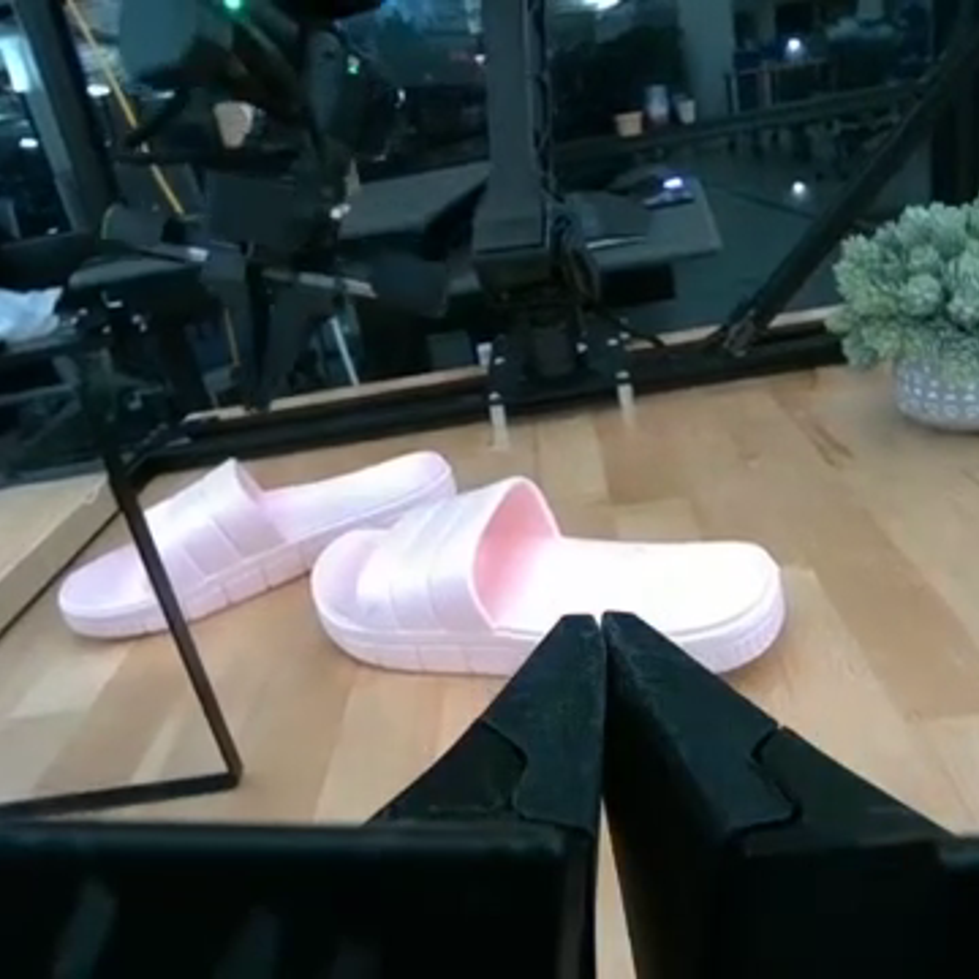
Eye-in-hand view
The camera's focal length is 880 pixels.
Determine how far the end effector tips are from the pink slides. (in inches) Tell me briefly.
Looks like 13.0 inches.

